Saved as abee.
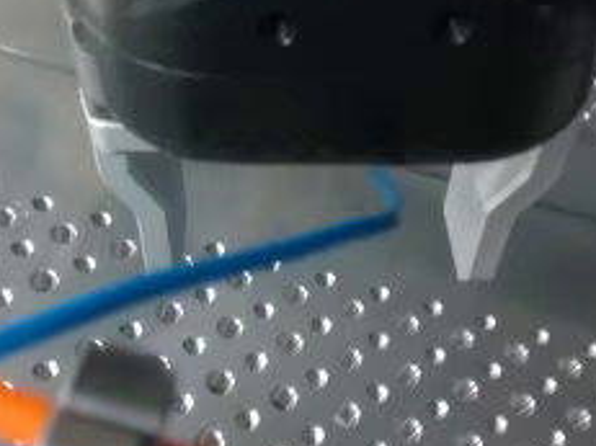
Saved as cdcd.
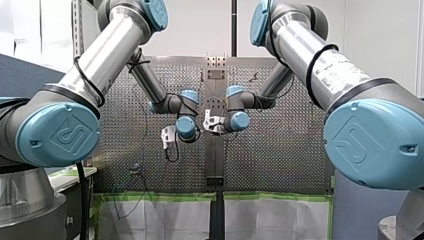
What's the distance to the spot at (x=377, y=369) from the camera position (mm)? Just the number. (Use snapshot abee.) 255
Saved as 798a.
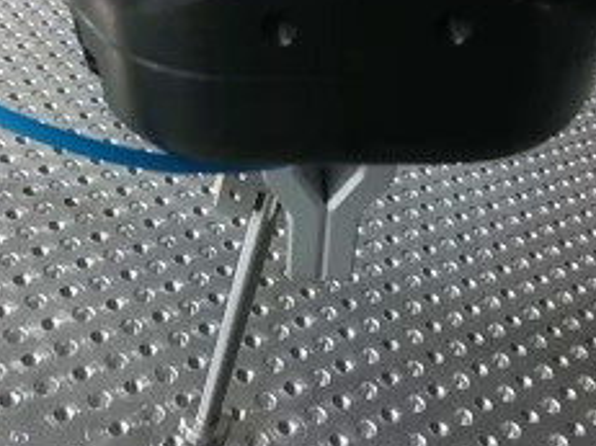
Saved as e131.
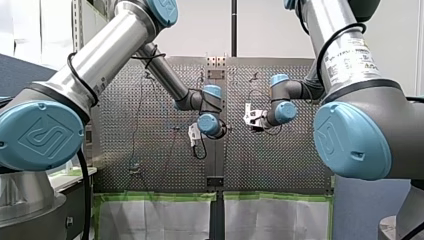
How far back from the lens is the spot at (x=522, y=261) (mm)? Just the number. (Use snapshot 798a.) 432
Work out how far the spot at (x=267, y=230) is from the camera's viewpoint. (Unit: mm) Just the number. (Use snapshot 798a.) 230
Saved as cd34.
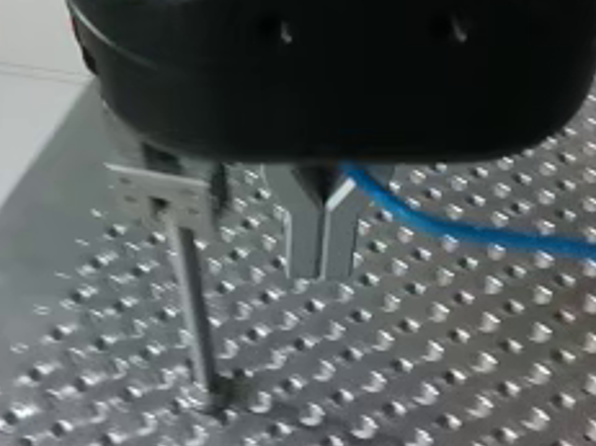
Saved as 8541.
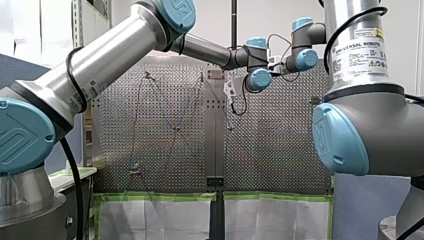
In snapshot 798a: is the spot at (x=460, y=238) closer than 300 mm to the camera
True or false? false
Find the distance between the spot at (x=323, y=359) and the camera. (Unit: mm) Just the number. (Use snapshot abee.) 252
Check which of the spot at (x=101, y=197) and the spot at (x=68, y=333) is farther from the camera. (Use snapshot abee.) spot at (x=101, y=197)
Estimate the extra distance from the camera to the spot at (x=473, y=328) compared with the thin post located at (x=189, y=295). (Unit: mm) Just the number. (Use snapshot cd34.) 67
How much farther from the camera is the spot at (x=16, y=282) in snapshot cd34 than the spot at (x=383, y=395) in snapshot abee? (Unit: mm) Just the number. 96
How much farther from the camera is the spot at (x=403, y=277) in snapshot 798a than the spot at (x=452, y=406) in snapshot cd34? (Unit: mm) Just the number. 91
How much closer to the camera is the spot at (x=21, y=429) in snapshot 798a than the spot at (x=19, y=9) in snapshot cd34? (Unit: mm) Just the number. 1229
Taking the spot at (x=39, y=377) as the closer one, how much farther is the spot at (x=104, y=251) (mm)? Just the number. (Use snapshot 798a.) 64
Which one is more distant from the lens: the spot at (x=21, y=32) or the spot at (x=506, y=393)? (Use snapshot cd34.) spot at (x=21, y=32)
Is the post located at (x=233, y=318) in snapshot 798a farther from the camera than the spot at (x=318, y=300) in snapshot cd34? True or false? false
